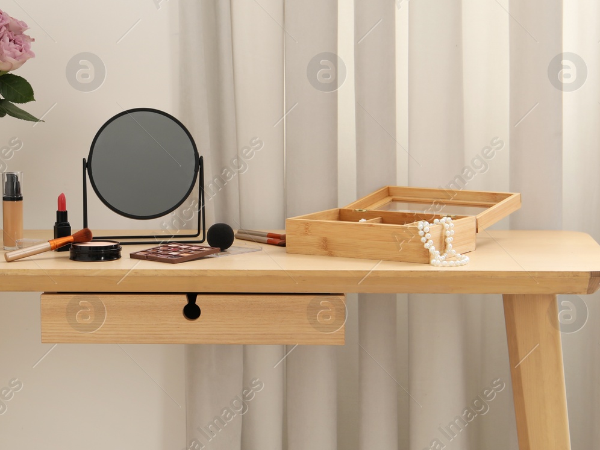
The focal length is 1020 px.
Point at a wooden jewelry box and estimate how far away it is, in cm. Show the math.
Pixel: (399, 223)
Edge pixels: (287, 239), (520, 206)
Apparent size = √((520 − 287)² + (239 − 206)²) = 235 px
Real size ≈ 32.7 cm
Distance = focal length × real size ÷ apparent size = 1020 × 32.7 ÷ 235 = 141.9 cm
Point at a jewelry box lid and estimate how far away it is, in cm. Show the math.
Pixel: (443, 202)
Edge pixels: (349, 204), (520, 206)
Apparent size = √((520 − 349)² + (206 − 204)²) = 171 px
Real size ≈ 25.8 cm
Distance = focal length × real size ÷ apparent size = 1020 × 25.8 ÷ 171 = 153.9 cm
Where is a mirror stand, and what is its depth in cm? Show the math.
Pixel: (161, 237)
Edge pixels: (84, 215), (206, 218)
Apparent size = √((206 − 84)² + (218 − 215)²) = 122 px
Real size ≈ 18.2 cm
Distance = focal length × real size ÷ apparent size = 1020 × 18.2 ÷ 122 = 152.2 cm
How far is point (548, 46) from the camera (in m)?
1.533
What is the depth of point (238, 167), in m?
1.608
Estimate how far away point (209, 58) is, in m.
1.632
